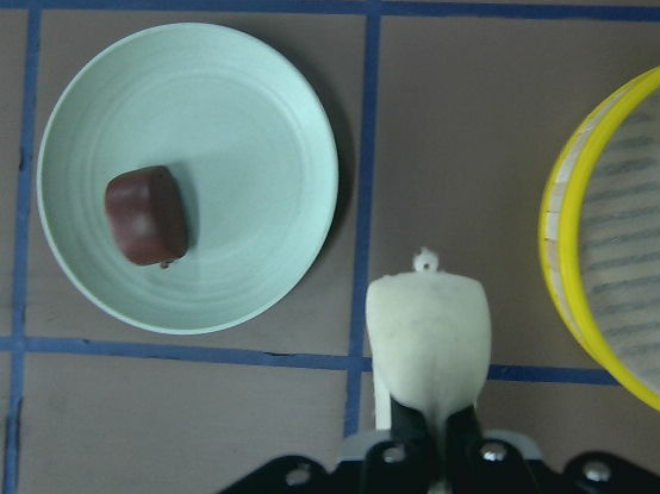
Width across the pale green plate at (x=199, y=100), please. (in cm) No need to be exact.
About 20 centimetres, judging by the image.
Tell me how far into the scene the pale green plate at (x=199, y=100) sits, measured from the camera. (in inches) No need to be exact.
Estimated at 15 inches.
